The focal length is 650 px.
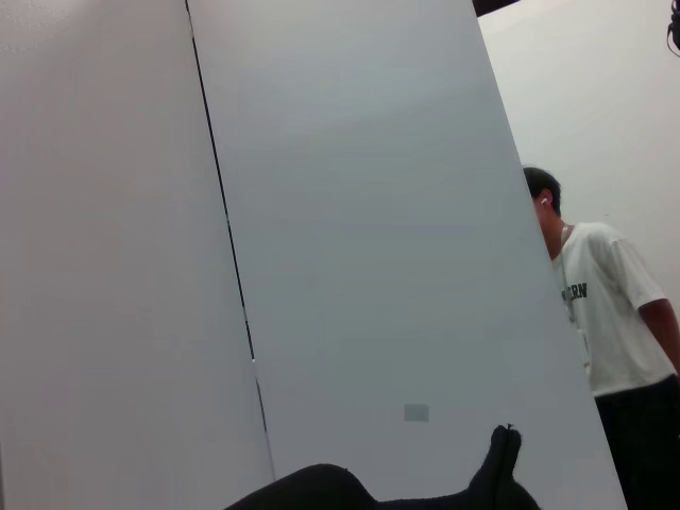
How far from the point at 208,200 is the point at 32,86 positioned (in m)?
0.312

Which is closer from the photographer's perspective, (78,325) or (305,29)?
(78,325)

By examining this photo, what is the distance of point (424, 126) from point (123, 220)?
1.420 ft

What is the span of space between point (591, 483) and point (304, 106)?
2.042ft

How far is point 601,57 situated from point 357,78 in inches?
57.37

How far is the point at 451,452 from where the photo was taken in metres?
0.806

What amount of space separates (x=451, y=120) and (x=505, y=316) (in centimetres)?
27.9

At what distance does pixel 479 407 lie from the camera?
0.811m

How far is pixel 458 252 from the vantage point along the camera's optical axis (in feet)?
2.810

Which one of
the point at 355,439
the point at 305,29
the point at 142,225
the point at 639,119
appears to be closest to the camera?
the point at 142,225

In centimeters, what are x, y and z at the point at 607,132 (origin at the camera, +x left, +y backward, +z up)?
(-84.6, -201.5, 38.8)

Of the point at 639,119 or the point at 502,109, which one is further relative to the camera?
the point at 639,119

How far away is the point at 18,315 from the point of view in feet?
1.681

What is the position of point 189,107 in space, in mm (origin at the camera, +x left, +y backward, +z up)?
(204, -925, 214)

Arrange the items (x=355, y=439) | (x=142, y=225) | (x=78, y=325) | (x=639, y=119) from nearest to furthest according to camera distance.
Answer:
(x=78, y=325)
(x=142, y=225)
(x=355, y=439)
(x=639, y=119)

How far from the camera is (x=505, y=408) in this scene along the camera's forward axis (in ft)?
2.642

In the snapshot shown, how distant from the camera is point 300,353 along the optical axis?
86.3 cm

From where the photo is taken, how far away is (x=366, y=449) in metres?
0.822

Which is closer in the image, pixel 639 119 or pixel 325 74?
pixel 325 74

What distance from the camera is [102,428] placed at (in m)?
0.562

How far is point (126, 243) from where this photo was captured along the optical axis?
0.678 meters

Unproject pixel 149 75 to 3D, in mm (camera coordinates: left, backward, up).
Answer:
(236, -838, 234)

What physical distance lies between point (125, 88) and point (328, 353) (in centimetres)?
41.4
